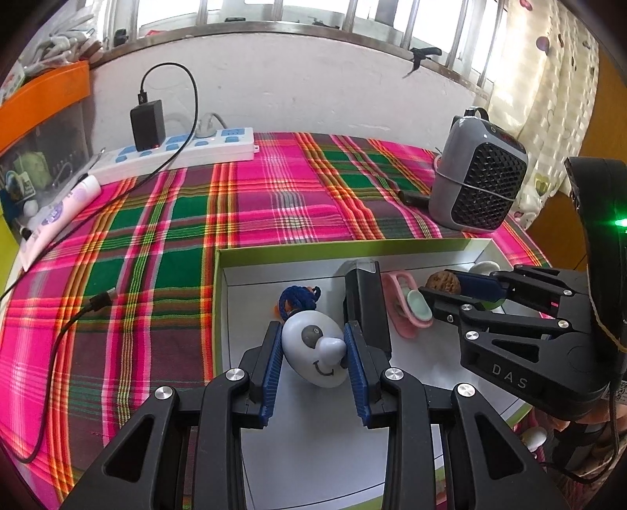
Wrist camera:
camera distance the surface at column 375, row 303 minus the surface at column 489, row 354	5.0 centimetres
camera distance the surface at column 174, row 119 minus the surface at column 200, row 268	17.8 centimetres
camera distance the surface at column 365, row 130 minus the surface at column 158, row 148	21.6 centimetres
estimated depth of the surface at column 268, row 127	41.2 centimetres
